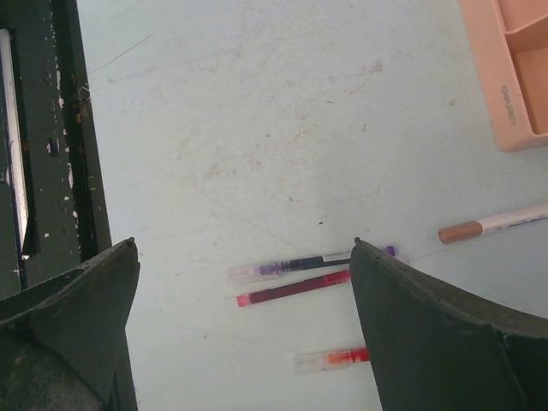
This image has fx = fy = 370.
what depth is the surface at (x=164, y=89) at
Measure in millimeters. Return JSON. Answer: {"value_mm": 341}
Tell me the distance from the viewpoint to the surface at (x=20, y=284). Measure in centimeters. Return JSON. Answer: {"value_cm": 32.3}
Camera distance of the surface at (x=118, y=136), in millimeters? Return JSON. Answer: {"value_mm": 338}
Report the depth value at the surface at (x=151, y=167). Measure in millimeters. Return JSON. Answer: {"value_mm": 334}
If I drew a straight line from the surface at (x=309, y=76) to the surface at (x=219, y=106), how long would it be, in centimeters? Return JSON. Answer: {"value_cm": 8.6}
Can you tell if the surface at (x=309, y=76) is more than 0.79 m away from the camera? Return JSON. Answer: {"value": false}
